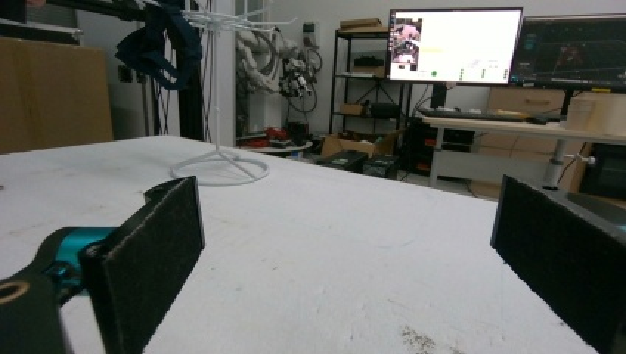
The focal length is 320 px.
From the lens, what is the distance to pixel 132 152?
0.550 meters

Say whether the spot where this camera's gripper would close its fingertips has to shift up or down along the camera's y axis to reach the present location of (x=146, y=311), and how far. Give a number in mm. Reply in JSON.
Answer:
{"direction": "down", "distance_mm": 22}

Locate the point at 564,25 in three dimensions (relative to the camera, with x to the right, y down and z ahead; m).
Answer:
(1.143, -0.685, 1.448)

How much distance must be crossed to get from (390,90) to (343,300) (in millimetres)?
3222

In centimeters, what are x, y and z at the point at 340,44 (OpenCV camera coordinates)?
(27.6, -133.9, 326.4)

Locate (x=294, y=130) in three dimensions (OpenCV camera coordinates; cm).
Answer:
(-19.5, -47.7, 335.8)

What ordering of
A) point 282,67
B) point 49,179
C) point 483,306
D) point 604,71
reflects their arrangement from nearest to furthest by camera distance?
point 483,306, point 49,179, point 604,71, point 282,67

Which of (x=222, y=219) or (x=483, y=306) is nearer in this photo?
(x=483, y=306)

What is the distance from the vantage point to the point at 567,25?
1.442m

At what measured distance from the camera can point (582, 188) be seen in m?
1.943

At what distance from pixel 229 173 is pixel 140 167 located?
13.1 cm

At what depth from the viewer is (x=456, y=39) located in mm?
1565

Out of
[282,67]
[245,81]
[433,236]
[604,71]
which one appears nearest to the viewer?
[433,236]

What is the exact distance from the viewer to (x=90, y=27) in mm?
1946

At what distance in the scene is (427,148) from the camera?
2.751m

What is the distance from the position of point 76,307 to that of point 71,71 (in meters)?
1.912

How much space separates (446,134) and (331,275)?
100.84 inches

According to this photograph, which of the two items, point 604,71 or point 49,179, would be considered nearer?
point 49,179

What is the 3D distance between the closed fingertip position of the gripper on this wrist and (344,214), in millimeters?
230

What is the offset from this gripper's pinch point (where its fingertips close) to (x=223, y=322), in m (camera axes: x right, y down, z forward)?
(-0.060, 0.077, 0.071)

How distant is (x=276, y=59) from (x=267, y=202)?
286.4 centimetres

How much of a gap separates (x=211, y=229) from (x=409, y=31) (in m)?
1.641

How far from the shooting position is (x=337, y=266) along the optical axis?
9.61 inches

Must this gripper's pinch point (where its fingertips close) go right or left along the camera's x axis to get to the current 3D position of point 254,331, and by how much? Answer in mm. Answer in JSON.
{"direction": "left", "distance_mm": 41}

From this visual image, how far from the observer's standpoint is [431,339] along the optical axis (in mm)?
179

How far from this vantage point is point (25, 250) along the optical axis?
0.794 ft

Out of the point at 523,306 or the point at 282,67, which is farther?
the point at 282,67
